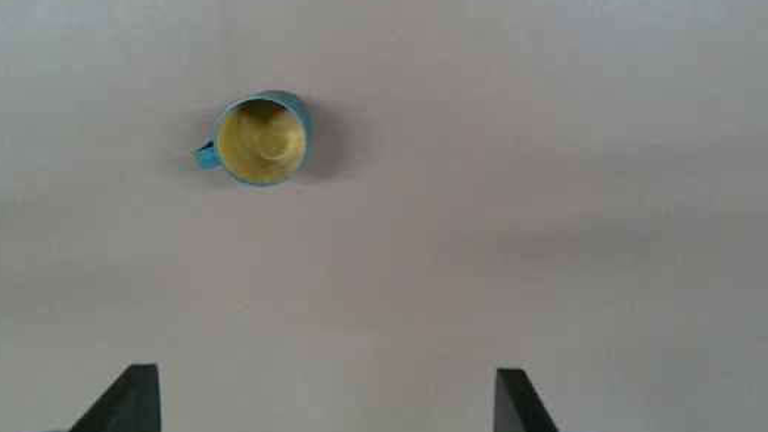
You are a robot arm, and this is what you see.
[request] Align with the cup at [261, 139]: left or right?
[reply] That's left.
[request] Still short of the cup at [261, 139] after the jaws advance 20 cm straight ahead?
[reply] Yep
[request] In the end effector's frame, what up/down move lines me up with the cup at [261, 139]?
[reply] Move 4.5 cm up.
